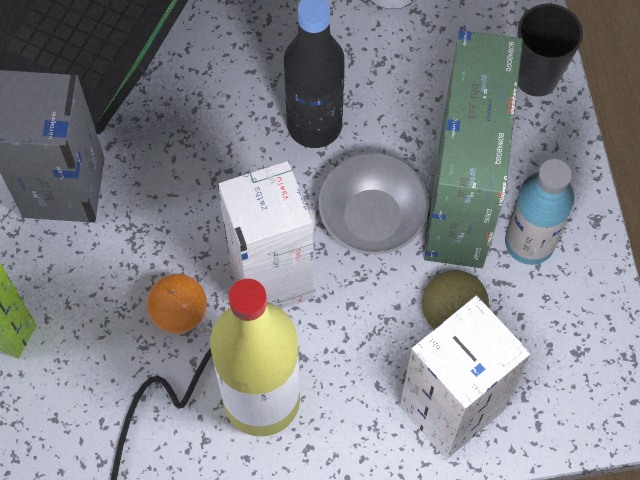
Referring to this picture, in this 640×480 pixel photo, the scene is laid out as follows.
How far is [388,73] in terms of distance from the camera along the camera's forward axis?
1.528m

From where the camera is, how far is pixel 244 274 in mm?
1301

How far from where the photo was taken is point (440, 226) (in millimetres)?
1357

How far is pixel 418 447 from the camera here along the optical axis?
1.371 meters

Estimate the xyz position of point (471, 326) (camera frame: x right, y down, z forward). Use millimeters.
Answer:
(132, 75, 1218)

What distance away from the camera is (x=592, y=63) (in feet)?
8.110

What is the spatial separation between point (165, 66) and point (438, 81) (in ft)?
0.980

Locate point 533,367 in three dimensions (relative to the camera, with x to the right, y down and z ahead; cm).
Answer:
(21.4, 12.8, 140.2)

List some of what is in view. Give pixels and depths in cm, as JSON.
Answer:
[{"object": "bottle", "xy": [540, 213], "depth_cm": 133.1}]

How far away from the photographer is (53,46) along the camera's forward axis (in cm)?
152.6

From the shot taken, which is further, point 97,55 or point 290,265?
point 97,55

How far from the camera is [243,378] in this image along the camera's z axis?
1.200 m

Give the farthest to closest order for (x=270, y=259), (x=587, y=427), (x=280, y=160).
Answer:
(x=280, y=160) > (x=587, y=427) > (x=270, y=259)

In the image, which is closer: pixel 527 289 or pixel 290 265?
pixel 290 265

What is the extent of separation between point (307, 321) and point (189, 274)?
0.132 metres

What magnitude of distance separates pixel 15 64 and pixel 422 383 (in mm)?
591

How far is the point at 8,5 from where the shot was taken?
5.073ft

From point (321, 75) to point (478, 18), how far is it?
277mm
